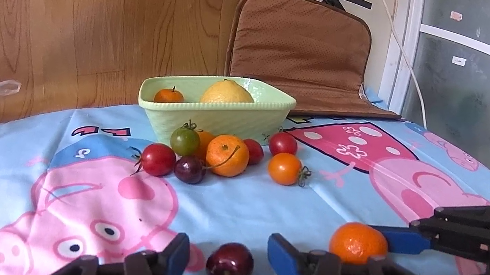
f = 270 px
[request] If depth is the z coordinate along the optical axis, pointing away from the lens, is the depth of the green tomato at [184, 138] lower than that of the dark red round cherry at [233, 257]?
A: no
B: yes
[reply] A
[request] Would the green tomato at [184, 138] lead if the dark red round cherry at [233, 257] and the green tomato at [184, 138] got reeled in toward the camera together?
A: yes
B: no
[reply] B
